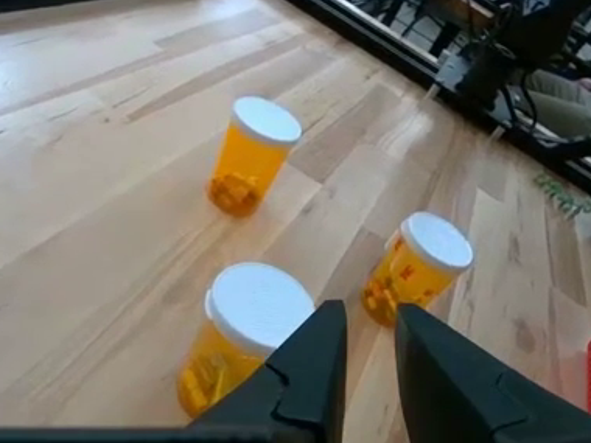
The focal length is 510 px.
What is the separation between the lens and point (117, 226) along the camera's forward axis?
297mm

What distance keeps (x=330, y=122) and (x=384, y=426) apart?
32.8 cm

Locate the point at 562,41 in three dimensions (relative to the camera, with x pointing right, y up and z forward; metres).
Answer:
(0.340, 0.229, 0.624)

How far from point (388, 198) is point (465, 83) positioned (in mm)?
347

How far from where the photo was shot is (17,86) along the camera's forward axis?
355 millimetres

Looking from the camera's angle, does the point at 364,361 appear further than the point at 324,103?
No

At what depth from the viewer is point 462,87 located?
705 millimetres

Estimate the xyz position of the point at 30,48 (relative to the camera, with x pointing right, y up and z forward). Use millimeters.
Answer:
(-197, 129, 394)

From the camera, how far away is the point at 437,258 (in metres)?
0.29

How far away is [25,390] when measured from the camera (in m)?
0.21

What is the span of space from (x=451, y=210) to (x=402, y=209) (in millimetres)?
68

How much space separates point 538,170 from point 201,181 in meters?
0.51

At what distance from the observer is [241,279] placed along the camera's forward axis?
210mm

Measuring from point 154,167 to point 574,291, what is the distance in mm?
394

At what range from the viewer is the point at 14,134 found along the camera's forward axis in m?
0.32

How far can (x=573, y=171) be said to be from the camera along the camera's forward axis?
27.33 inches

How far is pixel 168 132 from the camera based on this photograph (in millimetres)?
386

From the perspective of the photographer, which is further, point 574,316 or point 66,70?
point 574,316

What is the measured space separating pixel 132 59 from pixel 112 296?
258mm

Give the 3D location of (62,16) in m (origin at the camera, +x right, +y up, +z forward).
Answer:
(-0.198, 0.176, 0.451)

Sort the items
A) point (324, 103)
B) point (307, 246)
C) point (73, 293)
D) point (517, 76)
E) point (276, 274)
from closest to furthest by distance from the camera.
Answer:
point (276, 274)
point (73, 293)
point (307, 246)
point (324, 103)
point (517, 76)

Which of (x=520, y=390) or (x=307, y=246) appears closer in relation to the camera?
(x=520, y=390)

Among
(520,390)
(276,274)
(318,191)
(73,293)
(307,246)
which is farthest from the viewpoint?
(318,191)
